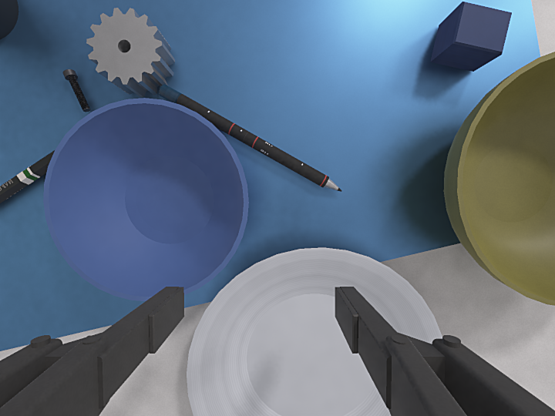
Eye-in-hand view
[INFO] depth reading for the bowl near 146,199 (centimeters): 19.5
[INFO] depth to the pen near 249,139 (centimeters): 18.9
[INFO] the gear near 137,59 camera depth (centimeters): 17.2
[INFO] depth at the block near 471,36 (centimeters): 17.1
